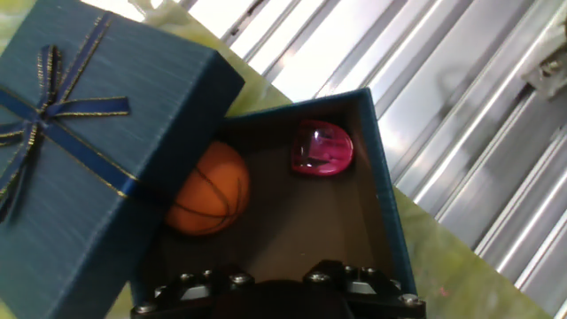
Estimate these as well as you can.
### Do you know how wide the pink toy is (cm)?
Approximately 4.0 cm

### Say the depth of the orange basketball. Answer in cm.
Approximately 22.3 cm

